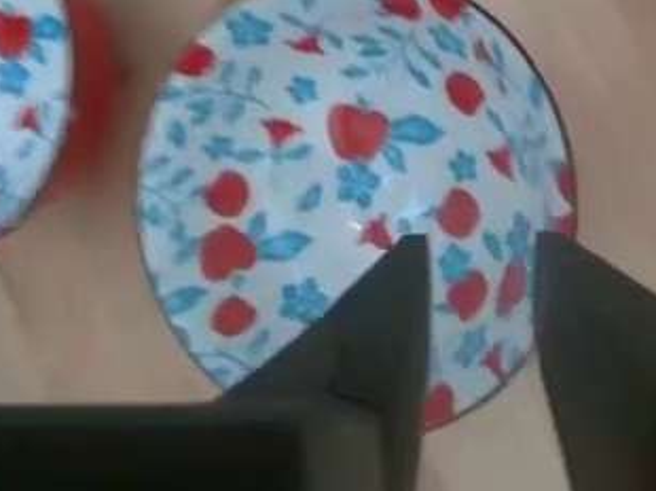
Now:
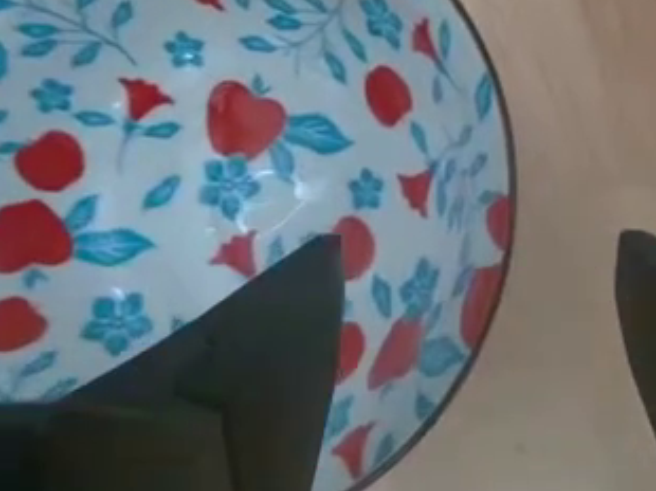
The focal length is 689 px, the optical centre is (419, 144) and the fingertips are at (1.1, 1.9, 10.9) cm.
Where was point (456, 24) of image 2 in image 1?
[503, 42]
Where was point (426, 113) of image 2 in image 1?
[496, 102]
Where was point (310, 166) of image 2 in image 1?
[415, 155]
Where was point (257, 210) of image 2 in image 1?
[383, 197]
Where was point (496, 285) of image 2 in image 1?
[571, 229]
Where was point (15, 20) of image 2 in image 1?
[184, 101]
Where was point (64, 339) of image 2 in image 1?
[270, 319]
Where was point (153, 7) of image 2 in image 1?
[273, 65]
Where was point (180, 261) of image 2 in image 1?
[335, 247]
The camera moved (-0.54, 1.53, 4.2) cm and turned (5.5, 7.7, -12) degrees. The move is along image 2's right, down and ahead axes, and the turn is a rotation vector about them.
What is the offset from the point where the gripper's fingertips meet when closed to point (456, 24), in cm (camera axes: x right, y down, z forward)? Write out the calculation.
Match in image 1: (503, 42)
Lens distortion: small
Corrected for the turn = (503, 42) rotated by (-5.5, -7.7, 12) degrees = (422, 119)
Disparity in y = 119 − 24 = 95 px
Pixels from centre = 119 − 144 = -25 px
Depth = (focal length × move down − pixels from centre × move ahead) / disparity = (689 × 1.53 − (-25) × 4.2) / 95 = (1054.17 − (-105)) / 95 = 1159.17 / 95 = 12.2 cm
Right of the camera = (x − centre x) × depth / focal length = (456 − 419) × 12.2 / 689 = 0.7 cm
Down from the camera = (y − centre y) × depth / focal length = (24 − 144) × 12.2 / 689 = -2.1 cm
From the fingertips = (right, down, depth) − fingertips = (0.7, -2.1, 12.2) − (1.1, 1.9, 10.9) = (-0.4, -4.0, 1.3) cm
If I closed now, would that point be between the fingertips? no
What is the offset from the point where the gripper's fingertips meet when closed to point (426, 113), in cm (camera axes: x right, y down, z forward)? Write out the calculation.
Match in image 1: (496, 102)
Lens distortion: small
Corrected for the turn = (496, 102) rotated by (-5.5, -7.7, 12) degrees = (404, 175)
Disparity in y = 175 − 113 = 62 px
Pixels from centre = 175 − 144 = 31 px
Depth = (focal length × move down − pixels from centre × move ahead) / disparity = (689 × 1.53 − 31 × 4.2) / 62 = (1054.17 − 130.2) / 62 = 923.97 / 62 = 14.9 cm
Right of the camera = (x − centre x) × depth / focal length = (426 − 419) × 14.9 / 689 = 0.2 cm
Down from the camera = (y − centre y) × depth / focal length = (113 − 144) × 14.9 / 689 = -0.7 cm
From the fingertips = (right, down, depth) − fingertips = (0.2, -0.7, 14.9) − (1.1, 1.9, 10.9) = (-0.9, -2.6, 4.0) cm
If I closed now, would that point be between the fingertips? no
